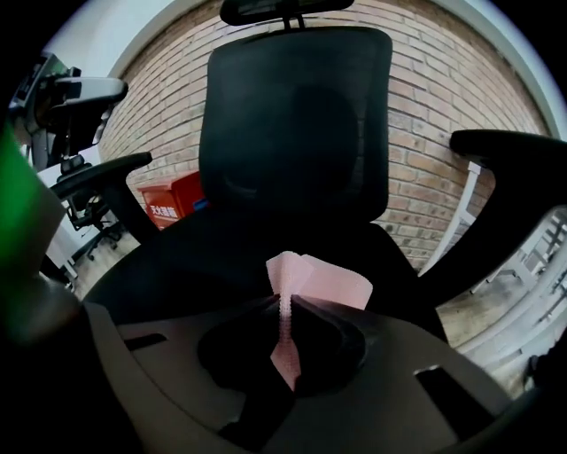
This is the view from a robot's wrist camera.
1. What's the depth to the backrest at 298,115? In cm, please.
25.2 cm
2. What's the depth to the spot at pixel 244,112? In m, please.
0.253 m
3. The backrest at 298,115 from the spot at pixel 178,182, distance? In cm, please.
45.1 cm
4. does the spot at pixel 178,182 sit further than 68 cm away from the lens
No
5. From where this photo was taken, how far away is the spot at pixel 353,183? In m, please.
0.269 m
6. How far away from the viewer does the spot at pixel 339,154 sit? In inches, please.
9.9 in
